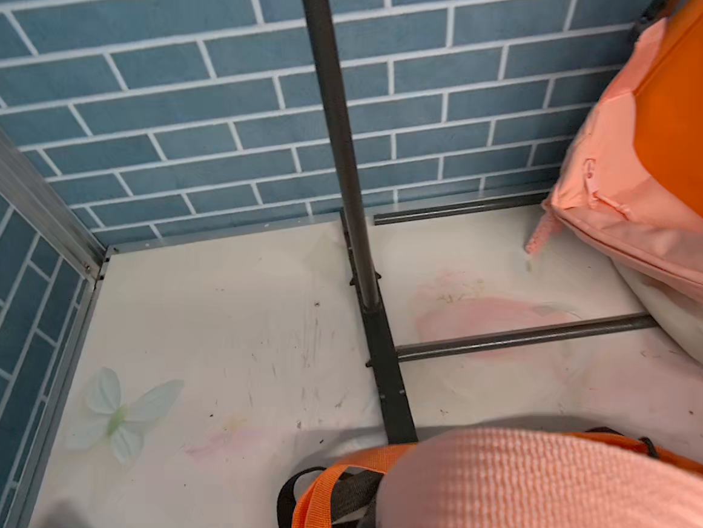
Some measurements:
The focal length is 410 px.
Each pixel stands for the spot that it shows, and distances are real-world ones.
What distance separates the point at <79, 263> from the point at <476, 290>? A rough figure will do.
Answer: 50 cm
Is the point at <476, 290> more than 30 cm from where the picture was taken?
Answer: Yes
Let me know the depth of the point at <297, 133>. A rough figure will do.
Answer: 47 cm
Camera-to-point at <124, 496> range? A rough figure will do.
Answer: 37 cm
